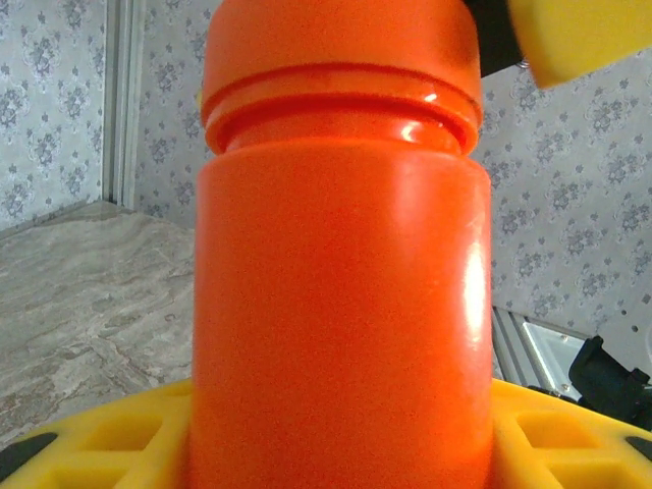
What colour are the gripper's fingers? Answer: The gripper's fingers are yellow.
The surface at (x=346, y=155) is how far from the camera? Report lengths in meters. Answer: 0.052 metres
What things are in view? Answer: In view are an orange bottle-like object, yellow gripper fingers, a marbled surface, floral-patterned walls and a black object at the lower right.
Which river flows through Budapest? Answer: The Danube
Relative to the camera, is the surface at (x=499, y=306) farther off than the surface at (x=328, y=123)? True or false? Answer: true
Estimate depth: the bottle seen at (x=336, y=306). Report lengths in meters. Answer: 0.051 metres
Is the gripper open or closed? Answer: The gripper is open, with its fingers apart on either side of an object.
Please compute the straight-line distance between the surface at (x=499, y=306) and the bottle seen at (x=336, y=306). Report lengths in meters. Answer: 0.760 metres
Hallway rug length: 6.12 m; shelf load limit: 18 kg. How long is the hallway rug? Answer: The hallway rug is 6.12 m long.
